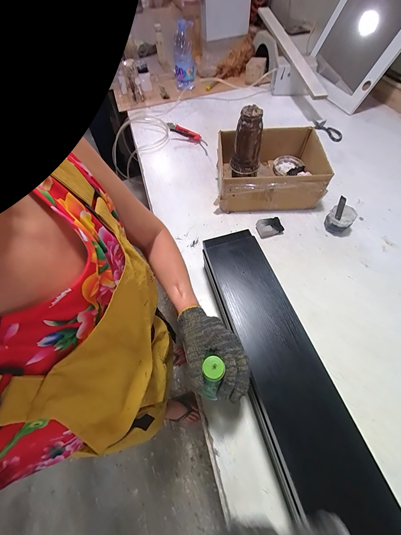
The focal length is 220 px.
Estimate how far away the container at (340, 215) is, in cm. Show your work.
Edge pixels: (349, 206), (329, 233)
Real span ≈ 9.8 cm
Span in pixels = sqrt((349 - 329)^2 + (233 - 206)^2) = 34 px
Distance = focal length * real span / span in pixels = 220 * 9.8 / 34 = 63.4 cm
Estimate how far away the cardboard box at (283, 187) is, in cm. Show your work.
Edge pixels: (217, 172), (333, 172)
Real span ≈ 38.9 cm
Span in pixels = 333 - 217 = 116 px
Distance = focal length * real span / span in pixels = 220 * 38.9 / 116 = 73.8 cm
